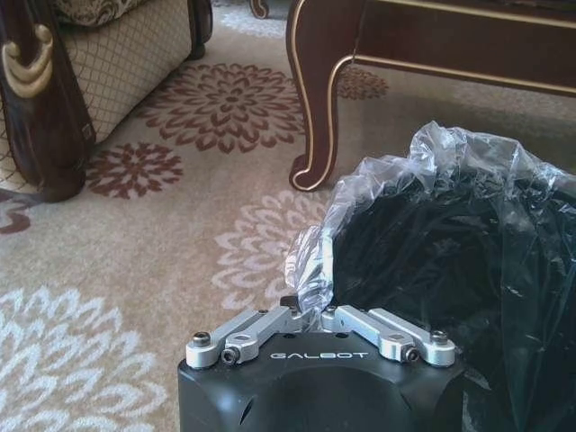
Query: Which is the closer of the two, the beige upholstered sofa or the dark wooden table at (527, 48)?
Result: dark wooden table
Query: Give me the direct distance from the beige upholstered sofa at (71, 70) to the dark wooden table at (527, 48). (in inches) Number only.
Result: 31.4
